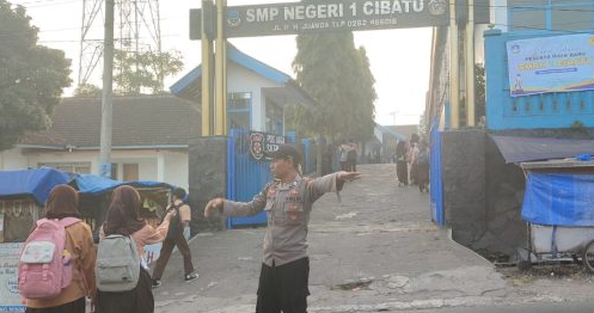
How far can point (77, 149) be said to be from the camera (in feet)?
85.3

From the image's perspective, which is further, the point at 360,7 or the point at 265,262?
the point at 360,7

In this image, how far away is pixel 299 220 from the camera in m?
4.71

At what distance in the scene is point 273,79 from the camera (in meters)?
19.2

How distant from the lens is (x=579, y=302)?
7276 millimetres

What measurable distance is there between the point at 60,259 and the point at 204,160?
857cm

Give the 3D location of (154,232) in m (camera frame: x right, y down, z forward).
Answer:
(-1.02, 0.54, 4.60)

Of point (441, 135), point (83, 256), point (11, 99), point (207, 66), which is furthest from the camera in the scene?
point (11, 99)

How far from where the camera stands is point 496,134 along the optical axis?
1099 cm

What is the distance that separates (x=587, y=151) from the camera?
9.48m

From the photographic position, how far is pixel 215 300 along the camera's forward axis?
8.61m

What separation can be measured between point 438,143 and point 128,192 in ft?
28.0

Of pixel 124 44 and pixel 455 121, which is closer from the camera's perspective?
pixel 455 121

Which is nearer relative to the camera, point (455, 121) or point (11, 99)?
point (455, 121)

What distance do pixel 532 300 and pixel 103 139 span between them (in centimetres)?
902

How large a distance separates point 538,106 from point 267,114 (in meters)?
12.0

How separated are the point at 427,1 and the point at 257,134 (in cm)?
450

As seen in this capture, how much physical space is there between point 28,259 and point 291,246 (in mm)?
1752

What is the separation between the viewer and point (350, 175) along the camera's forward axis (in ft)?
14.8

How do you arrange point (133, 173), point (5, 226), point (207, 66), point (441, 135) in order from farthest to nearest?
point (133, 173)
point (207, 66)
point (441, 135)
point (5, 226)

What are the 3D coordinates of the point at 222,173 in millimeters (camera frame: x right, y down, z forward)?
(-1464, 341, 12628)

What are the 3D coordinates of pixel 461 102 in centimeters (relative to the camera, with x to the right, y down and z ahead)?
(380, -125, 1443)

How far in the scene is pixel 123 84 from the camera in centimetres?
3915
